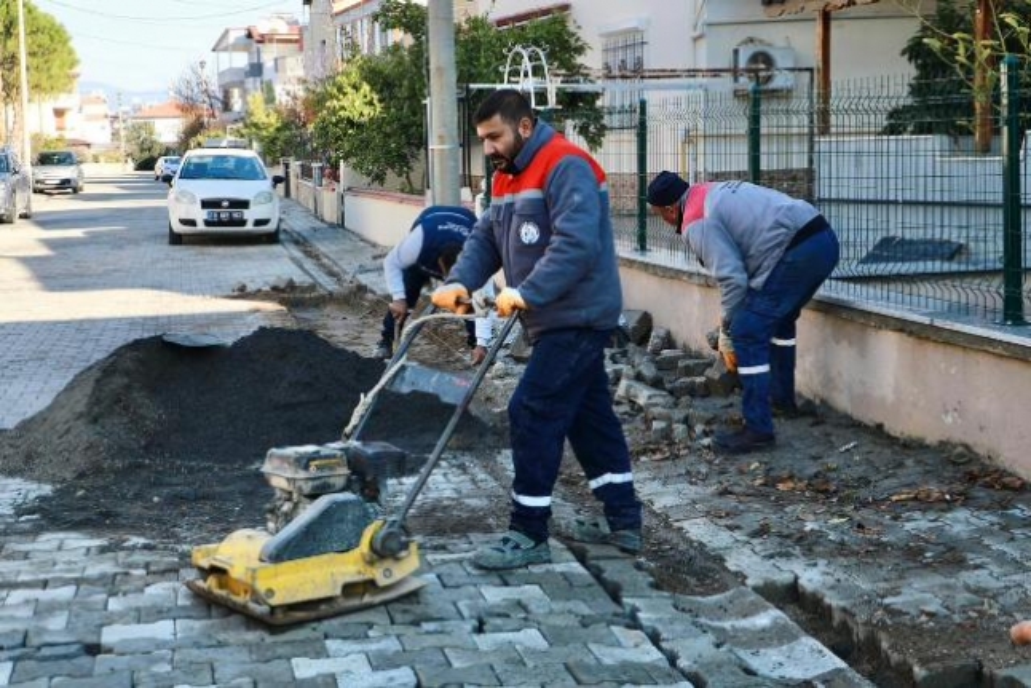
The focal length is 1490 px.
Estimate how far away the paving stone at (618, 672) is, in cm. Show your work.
Endpoints: (567, 671), (661, 677)
Physical span: about 31.7 cm
Span in pixels = sqrt((661 - 567)^2 + (677 - 671)^2) = 94 px
Depth = focal length * physical span / span in pixels = 1490 * 31.7 / 94 = 502.5 cm
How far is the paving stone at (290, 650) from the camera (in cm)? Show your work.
Endpoints: (253, 651), (325, 646)
Physical span: about 25.0 cm
Span in pixels = sqrt((325 - 253)^2 + (651 - 646)^2) = 72 px
Depth = focal length * physical span / span in pixels = 1490 * 25.0 / 72 = 517.4 cm
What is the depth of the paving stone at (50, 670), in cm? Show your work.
Endpoints: (11, 674), (91, 671)
Physical span: about 27.0 cm
Span in pixels = sqrt((91 - 11)^2 + (674 - 671)^2) = 80 px
Depth = focal length * physical span / span in pixels = 1490 * 27.0 / 80 = 502.9 cm
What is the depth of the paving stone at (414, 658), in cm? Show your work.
Endpoints: (370, 661), (446, 657)
Physical span: about 25.9 cm
Span in pixels = sqrt((446 - 370)^2 + (661 - 657)^2) = 76 px
Depth = focal length * physical span / span in pixels = 1490 * 25.9 / 76 = 507.8 cm
